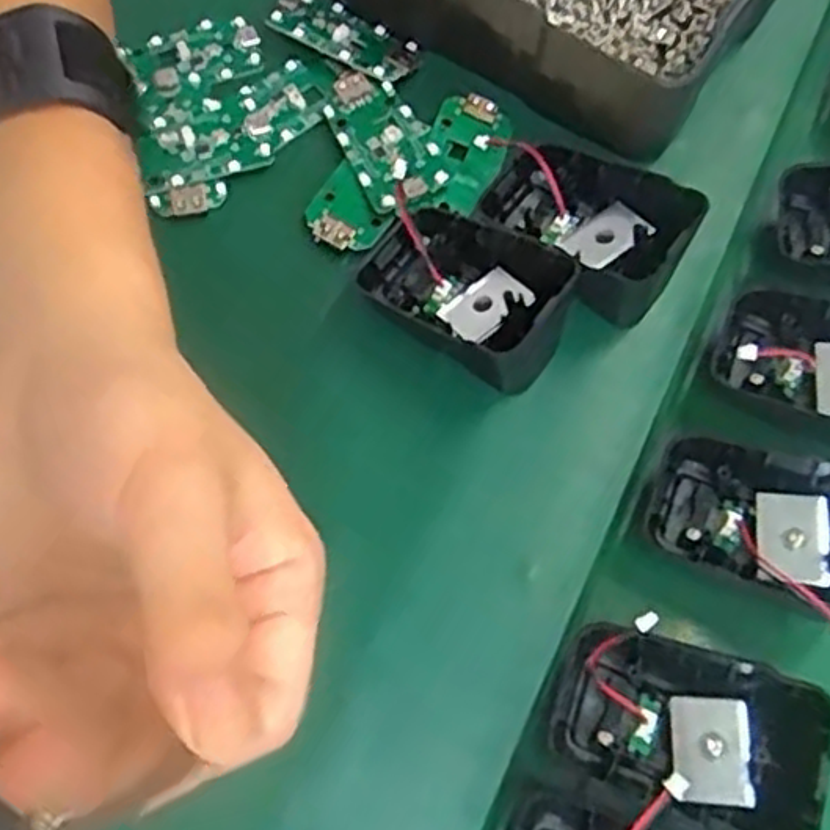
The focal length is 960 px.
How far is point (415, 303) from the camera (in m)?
0.297
